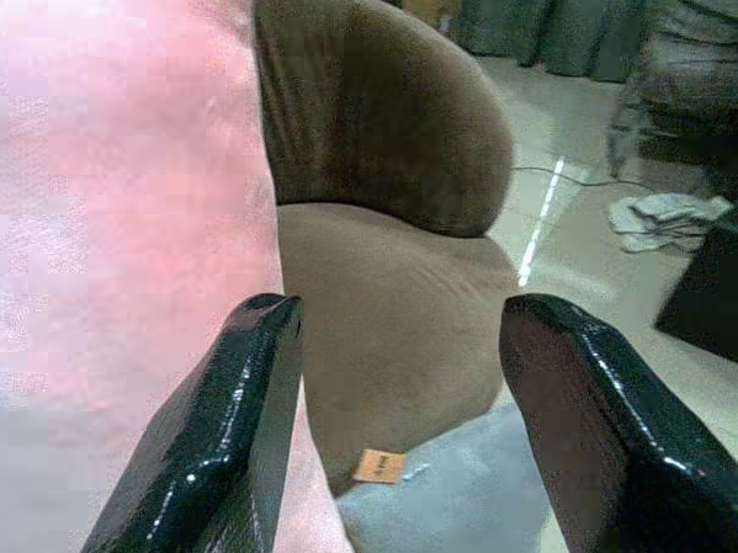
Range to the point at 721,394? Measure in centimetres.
104.6 cm
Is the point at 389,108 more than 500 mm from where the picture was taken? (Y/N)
Y
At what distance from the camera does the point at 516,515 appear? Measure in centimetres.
52.5 cm
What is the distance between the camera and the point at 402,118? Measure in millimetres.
781 mm
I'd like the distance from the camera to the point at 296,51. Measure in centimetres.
79.2 cm
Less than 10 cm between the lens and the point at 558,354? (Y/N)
Y
